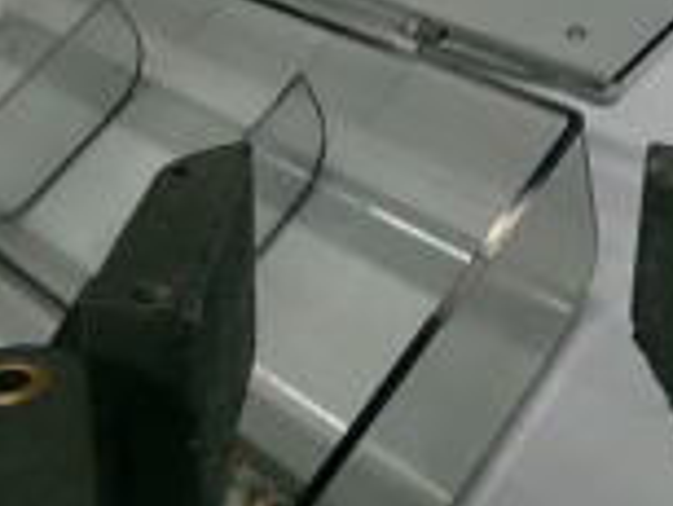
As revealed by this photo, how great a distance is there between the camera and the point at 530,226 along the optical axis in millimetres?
128

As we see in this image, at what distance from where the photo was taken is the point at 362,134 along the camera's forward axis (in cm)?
18.6

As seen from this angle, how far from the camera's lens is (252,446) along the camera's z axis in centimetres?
16.7

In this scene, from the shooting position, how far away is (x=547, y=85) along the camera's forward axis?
136mm

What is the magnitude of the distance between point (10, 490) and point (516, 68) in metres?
0.100

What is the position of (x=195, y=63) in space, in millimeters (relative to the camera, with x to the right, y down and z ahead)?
(-32, -43, 215)

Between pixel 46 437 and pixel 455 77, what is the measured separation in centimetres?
9.4

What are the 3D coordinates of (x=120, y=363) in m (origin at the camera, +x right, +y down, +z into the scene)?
(-0.016, 0.008, 0.071)

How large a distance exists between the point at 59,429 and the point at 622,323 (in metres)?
0.118

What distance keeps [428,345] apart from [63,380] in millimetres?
60

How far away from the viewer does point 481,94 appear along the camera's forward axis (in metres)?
0.140

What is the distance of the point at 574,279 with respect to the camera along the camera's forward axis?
152 millimetres

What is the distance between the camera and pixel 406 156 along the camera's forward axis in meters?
0.183

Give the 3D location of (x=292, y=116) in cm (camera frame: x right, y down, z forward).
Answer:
(-0.8, -2.6, 17.9)

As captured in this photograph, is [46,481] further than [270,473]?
No

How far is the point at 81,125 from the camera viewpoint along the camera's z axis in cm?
21.9

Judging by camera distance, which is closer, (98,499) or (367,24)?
(98,499)

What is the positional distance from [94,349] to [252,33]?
11.6cm

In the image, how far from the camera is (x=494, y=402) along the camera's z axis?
0.487 feet

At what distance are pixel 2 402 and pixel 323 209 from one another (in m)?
0.128
